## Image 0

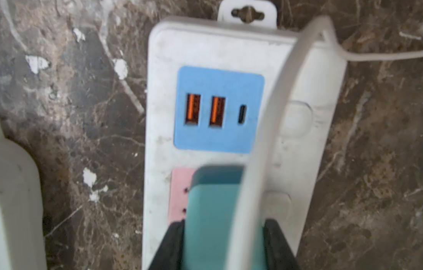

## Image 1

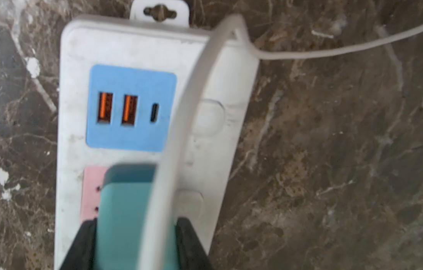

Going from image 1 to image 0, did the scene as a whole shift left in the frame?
No

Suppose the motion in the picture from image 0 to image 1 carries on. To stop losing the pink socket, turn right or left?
Left

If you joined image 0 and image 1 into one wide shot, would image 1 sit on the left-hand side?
No

